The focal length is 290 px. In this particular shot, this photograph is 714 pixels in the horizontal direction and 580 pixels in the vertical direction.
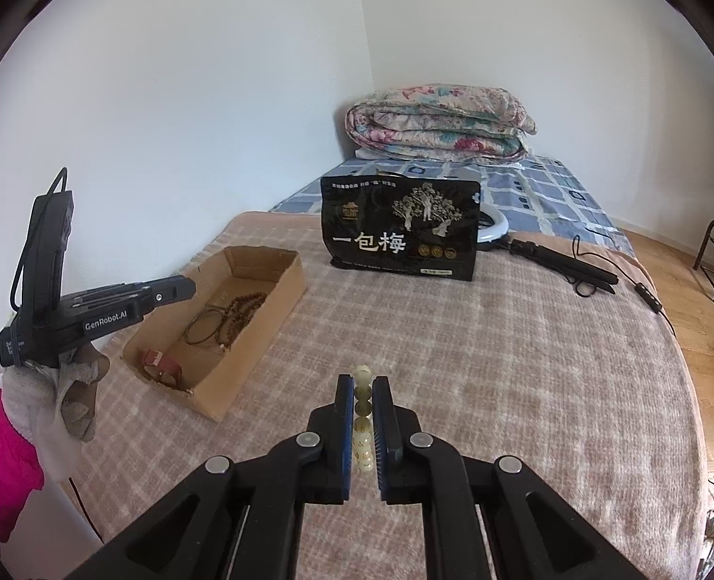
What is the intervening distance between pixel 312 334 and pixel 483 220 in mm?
452

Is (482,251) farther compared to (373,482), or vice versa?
(482,251)

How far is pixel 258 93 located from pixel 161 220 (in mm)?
456

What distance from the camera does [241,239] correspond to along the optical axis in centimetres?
62.4

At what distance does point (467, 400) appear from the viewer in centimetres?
26.7

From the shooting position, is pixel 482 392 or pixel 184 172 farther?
pixel 184 172

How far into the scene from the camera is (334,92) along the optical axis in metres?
1.00

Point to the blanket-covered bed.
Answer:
(496, 380)

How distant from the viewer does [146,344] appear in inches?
12.85

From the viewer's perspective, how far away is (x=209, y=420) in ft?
0.91

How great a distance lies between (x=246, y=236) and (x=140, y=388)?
1.368ft

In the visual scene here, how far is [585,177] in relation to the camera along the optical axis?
1.14 metres

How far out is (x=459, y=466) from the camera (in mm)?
63

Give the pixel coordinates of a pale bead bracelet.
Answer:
(362, 403)

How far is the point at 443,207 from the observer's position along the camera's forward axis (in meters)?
0.38

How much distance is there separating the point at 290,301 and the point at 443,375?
0.737 feet

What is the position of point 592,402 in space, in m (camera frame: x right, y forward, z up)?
(0.262, 0.225, -0.119)

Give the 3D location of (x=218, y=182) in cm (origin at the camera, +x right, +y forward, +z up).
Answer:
(-33.6, 62.3, 26.7)

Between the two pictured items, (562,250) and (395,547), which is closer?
(395,547)
